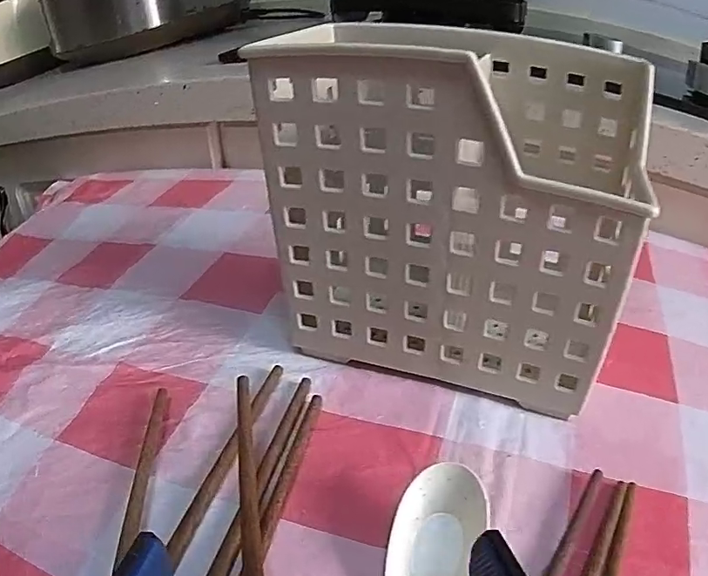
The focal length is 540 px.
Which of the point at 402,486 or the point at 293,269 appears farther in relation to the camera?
the point at 293,269

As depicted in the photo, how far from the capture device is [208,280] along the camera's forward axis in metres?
0.325

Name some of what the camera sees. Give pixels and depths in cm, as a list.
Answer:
- cream perforated basket (455, 226): 19.3 cm

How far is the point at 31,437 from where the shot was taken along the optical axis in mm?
220

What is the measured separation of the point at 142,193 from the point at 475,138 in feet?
1.205

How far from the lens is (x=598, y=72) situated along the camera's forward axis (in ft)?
0.681

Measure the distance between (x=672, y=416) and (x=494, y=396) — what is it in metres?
0.092

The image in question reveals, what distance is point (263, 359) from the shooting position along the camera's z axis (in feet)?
0.855

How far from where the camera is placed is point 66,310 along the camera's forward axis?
31.0 cm

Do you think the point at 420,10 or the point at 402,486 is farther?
the point at 420,10

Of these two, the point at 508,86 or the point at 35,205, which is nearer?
the point at 508,86

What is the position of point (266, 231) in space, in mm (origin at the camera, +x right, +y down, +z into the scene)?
(-61, -41, 374)

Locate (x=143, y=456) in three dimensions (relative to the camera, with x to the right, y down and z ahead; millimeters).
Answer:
(-88, 68, 204)

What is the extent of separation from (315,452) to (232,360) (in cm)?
7.4

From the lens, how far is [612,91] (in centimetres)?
20.8

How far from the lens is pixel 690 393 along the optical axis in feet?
0.773

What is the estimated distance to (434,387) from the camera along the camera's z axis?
24.0 cm

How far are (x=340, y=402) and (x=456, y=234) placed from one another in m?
0.092
